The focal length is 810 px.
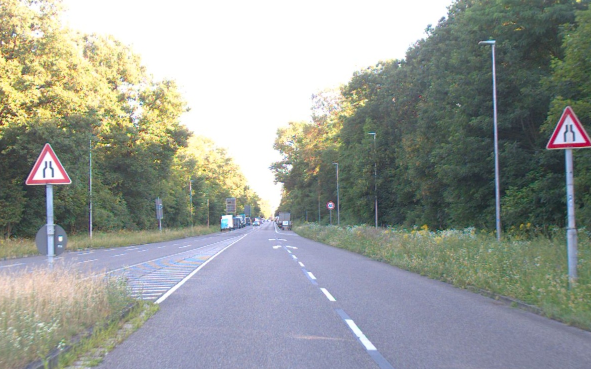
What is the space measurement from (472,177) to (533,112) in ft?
12.8

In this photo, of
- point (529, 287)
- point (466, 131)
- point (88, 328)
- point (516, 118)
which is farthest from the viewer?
point (466, 131)

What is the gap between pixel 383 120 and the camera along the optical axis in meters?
77.4

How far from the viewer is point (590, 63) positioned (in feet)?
83.8

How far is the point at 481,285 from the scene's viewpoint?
18.4 m

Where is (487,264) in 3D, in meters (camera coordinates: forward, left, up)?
(18.92, -4.49, -1.80)

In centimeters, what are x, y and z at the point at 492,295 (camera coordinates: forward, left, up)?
(1699, -414, -224)

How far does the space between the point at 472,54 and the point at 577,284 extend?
25454mm

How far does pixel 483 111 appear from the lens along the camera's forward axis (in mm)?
36410

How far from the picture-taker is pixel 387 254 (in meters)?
31.5

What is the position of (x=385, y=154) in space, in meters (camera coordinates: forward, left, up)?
(68.89, -7.61, 2.46)

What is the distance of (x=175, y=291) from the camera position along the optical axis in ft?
57.1

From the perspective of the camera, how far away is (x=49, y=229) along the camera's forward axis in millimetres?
65966

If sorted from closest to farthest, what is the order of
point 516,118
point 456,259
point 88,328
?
point 88,328
point 456,259
point 516,118

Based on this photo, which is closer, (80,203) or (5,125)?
(5,125)

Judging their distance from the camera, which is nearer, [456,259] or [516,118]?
[456,259]

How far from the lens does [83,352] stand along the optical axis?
916cm

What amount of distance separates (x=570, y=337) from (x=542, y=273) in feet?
15.0

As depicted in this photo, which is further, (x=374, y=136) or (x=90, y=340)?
(x=374, y=136)

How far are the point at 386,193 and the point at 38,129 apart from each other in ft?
95.3

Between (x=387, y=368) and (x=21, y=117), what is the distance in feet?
157

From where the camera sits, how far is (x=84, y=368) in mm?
8018

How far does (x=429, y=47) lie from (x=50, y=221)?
3712 cm
